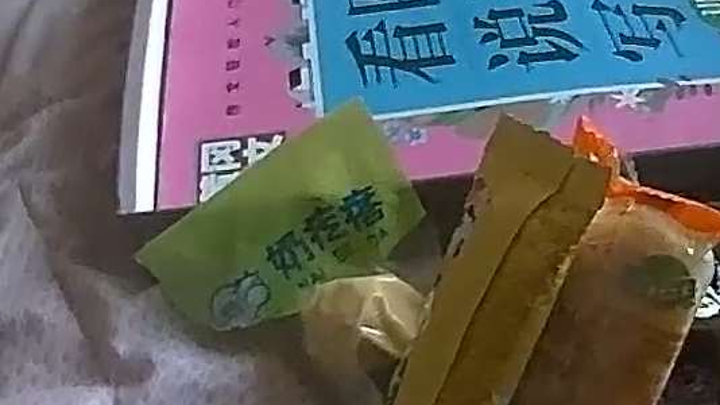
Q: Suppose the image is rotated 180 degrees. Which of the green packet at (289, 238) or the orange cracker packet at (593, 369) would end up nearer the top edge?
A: The orange cracker packet
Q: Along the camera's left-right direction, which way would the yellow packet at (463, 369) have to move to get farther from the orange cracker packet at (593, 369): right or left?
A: Left
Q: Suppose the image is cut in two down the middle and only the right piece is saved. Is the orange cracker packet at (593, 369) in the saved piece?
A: Yes
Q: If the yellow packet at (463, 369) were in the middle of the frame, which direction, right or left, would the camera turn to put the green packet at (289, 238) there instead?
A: Left
